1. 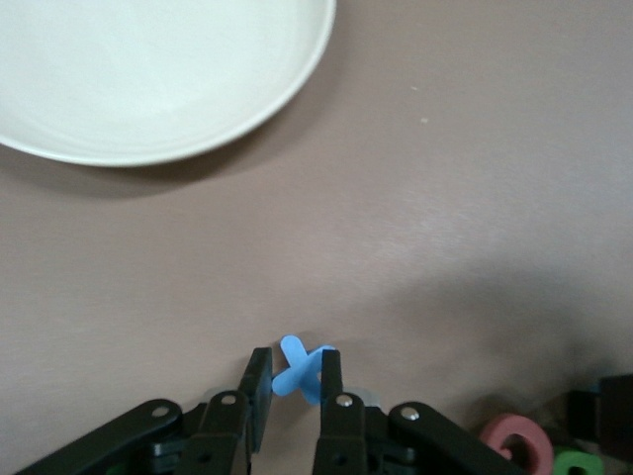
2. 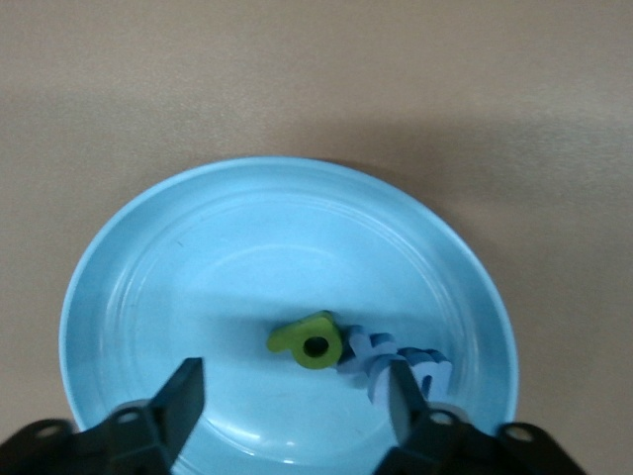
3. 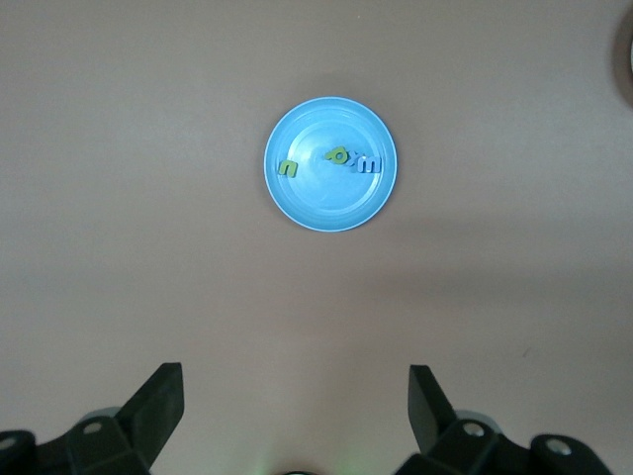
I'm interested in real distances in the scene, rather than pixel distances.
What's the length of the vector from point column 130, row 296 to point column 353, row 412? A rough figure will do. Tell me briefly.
approx 0.43 m
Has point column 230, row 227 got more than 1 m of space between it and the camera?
No
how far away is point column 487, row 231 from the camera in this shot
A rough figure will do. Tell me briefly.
0.61 m from the camera.
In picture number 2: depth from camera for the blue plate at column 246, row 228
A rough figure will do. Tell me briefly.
Maybe 0.17 m.
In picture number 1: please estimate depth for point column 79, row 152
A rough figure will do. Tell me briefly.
Around 0.16 m.
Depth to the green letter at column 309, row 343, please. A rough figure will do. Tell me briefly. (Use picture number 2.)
Close to 0.18 m.
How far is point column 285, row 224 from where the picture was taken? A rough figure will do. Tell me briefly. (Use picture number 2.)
Roughly 0.17 m.
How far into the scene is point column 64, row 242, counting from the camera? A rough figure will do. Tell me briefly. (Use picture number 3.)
0.63 m.
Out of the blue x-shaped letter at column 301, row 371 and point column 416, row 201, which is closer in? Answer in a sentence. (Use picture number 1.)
The blue x-shaped letter at column 301, row 371 is closer to the camera.
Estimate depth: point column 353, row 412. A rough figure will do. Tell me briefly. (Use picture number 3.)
Maybe 0.67 m.
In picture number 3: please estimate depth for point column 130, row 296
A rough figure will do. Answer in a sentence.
It's 0.65 m away.
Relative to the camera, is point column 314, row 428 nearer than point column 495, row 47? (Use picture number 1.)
Yes
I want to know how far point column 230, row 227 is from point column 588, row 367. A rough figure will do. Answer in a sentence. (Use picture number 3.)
It comes to 0.65 m.
